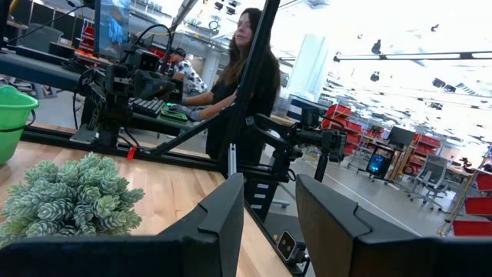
How far does the plant sit to either side of the jaws, in millimeters? Roughly is fine. Write numbers in words.
left two hundred four millimetres
In the wrist cam view, is the plant up or down from where the gripper points, and by how much, in millimeters? Roughly is fine. Write numbers in words.
down ninety-nine millimetres
If the hand keeps moving straight where it points, how far until the fingertips are level with the plant, in millimeters? Roughly is fine. Write numbers in words.
one hundred thirty-five millimetres
